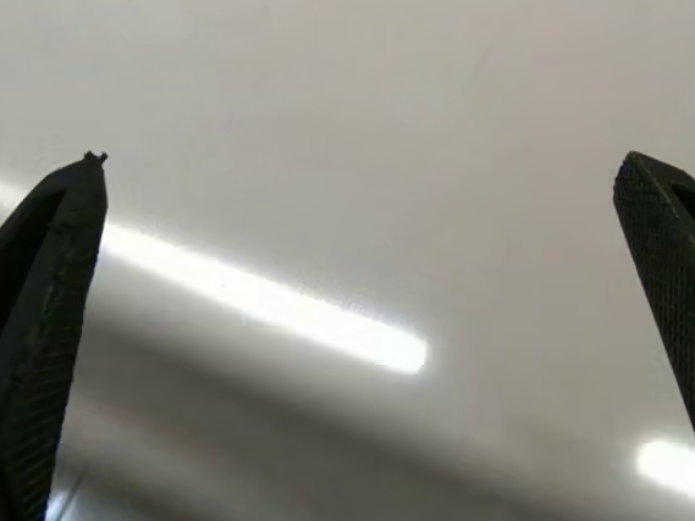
What's the distance from my viewpoint to the surface at <411, 29>? Use cm. Reply in plain English. Maybe 21.8 cm.
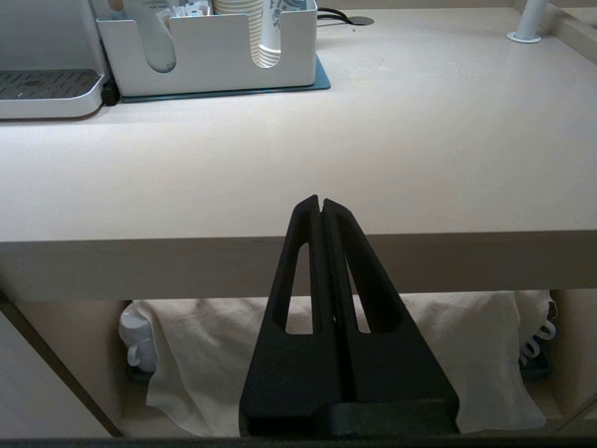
What's the distance from my viewpoint to the surface at <23, 163>? Use cm. Reply in plain English. Maybe 44.5 cm.
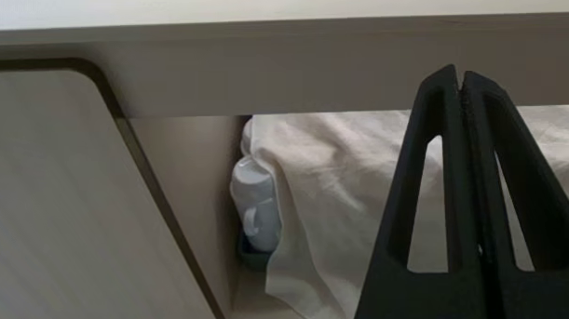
What's the distance from my viewpoint to the surface at <198, 236>? Use cm. Reply in plain English. Maybe 74.2 cm.
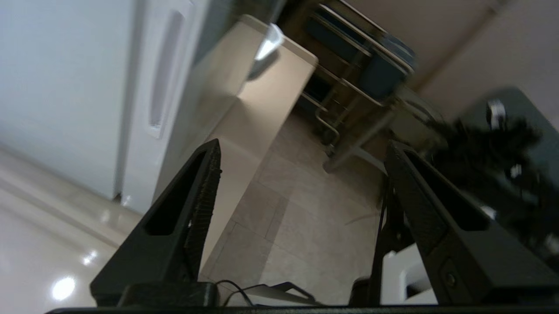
What's the distance from my viewpoint to the surface at <75, 48>? Use cm. Reply in plain English. Maybe 24.7 cm.
